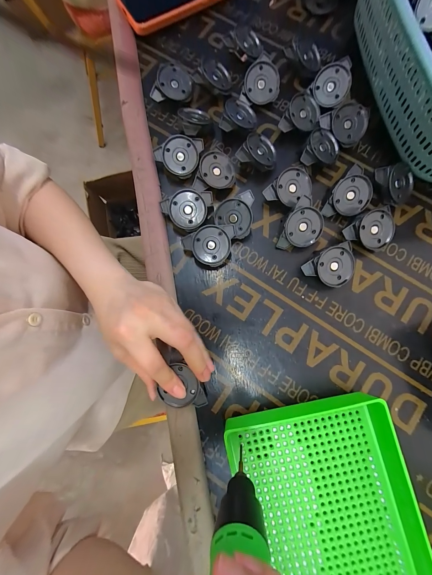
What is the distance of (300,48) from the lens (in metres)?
0.286

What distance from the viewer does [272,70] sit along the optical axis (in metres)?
0.282

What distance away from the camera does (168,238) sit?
27.9cm

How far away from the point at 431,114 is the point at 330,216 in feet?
0.384

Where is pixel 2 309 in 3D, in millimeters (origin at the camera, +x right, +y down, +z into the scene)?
(-183, 18, 197)

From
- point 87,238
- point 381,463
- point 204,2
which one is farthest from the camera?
point 204,2

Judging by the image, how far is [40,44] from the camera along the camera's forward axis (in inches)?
49.13

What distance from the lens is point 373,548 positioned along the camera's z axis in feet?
0.682

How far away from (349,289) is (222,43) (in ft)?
1.199

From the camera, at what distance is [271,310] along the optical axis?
0.261 meters

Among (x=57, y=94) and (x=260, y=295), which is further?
(x=57, y=94)

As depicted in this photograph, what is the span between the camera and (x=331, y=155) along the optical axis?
27.7cm

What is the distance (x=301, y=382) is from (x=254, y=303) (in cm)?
9.7

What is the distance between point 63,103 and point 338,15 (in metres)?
1.569

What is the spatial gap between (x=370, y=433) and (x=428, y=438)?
119 mm

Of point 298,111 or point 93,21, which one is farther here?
point 93,21

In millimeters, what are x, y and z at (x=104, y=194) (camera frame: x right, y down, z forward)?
(-424, -351, 872)

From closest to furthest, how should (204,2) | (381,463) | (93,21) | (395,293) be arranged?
1. (381,463)
2. (395,293)
3. (204,2)
4. (93,21)

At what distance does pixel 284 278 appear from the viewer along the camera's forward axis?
0.872 feet

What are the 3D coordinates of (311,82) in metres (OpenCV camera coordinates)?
(0.123, -0.265, 0.297)

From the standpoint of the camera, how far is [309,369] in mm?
249

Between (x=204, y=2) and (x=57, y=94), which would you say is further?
(x=57, y=94)

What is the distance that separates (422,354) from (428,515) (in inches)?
5.97
